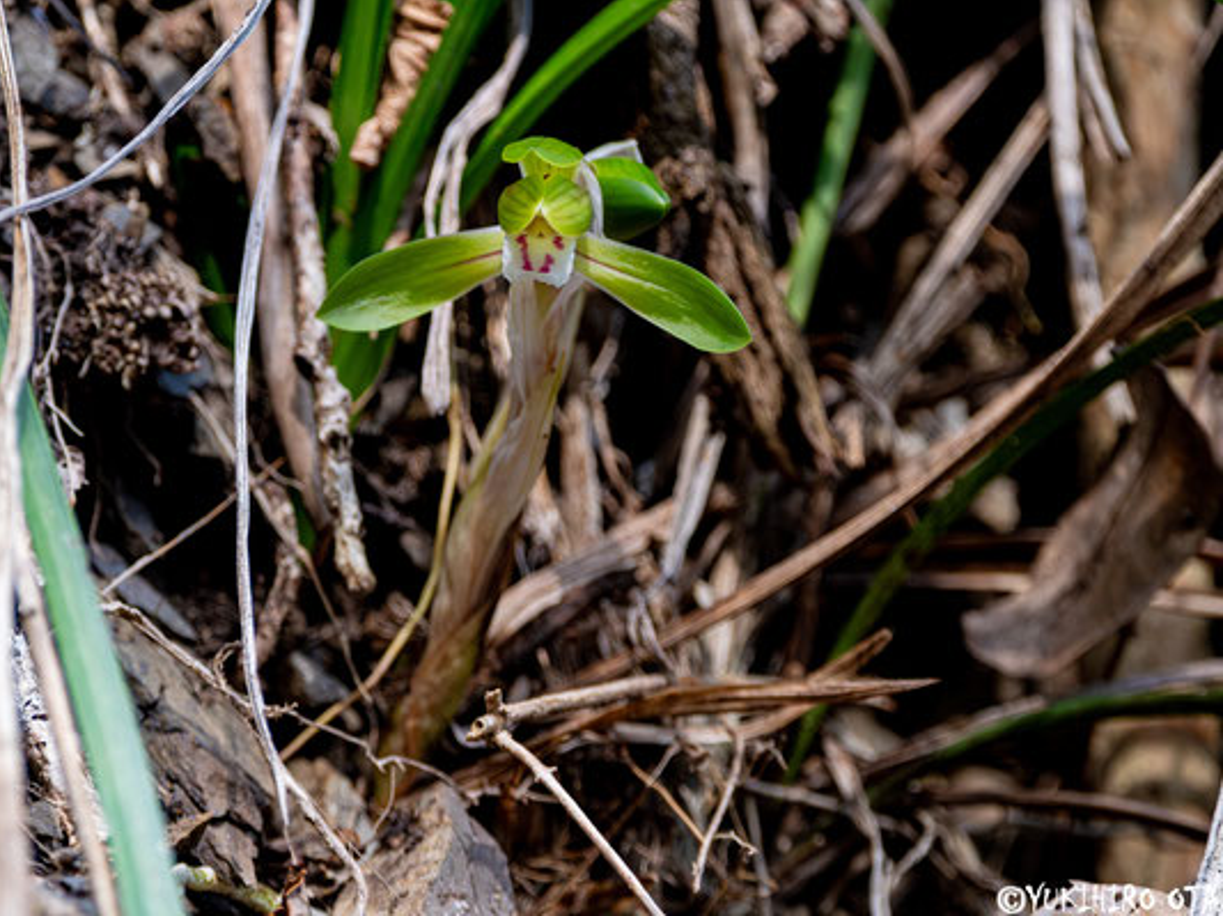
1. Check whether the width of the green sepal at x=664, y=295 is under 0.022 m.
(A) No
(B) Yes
B
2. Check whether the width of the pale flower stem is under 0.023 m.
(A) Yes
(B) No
A
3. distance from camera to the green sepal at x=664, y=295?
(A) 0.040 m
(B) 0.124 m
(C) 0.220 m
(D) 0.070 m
C
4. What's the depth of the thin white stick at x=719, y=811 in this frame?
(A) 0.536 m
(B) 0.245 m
B
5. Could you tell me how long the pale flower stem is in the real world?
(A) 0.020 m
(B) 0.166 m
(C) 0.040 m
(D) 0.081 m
D
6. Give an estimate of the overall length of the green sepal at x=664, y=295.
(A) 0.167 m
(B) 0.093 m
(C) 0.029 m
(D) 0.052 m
C
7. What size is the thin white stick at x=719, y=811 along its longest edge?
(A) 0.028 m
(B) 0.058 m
A
